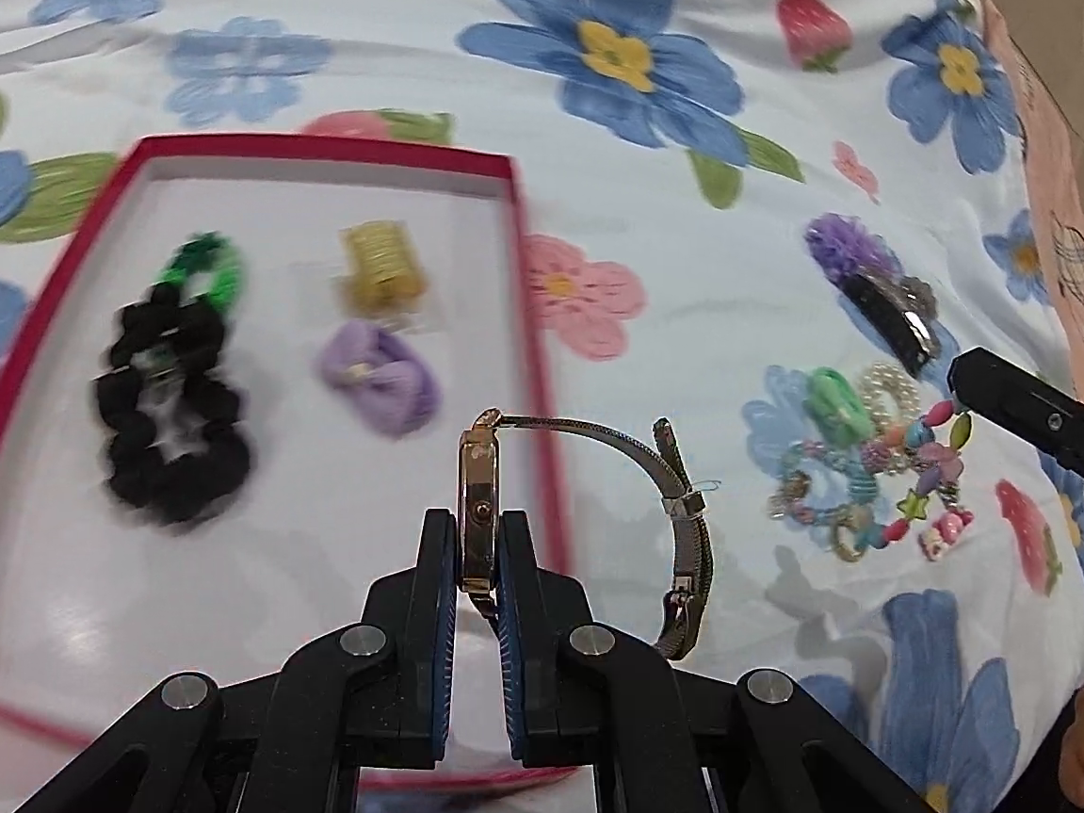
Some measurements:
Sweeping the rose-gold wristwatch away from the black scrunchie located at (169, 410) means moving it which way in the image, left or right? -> right
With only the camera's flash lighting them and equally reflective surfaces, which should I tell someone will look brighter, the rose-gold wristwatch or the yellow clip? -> the rose-gold wristwatch
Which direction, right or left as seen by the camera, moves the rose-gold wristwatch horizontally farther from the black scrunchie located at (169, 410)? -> right
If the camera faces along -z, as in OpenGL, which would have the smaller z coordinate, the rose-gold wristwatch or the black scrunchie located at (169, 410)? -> the black scrunchie
